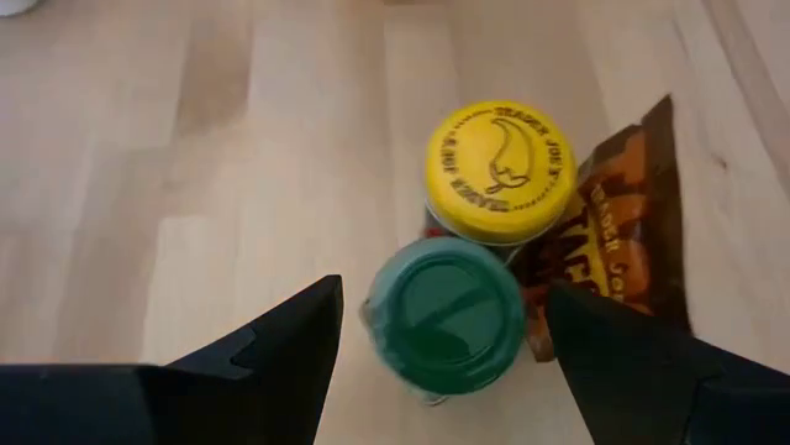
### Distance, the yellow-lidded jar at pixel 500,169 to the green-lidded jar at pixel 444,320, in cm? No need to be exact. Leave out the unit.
5

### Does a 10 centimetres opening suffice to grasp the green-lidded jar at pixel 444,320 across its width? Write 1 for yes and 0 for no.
1

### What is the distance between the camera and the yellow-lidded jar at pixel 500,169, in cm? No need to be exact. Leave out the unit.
12

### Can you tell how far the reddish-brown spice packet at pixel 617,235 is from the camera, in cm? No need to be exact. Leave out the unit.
12

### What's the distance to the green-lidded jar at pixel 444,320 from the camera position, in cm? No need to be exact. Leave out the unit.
11

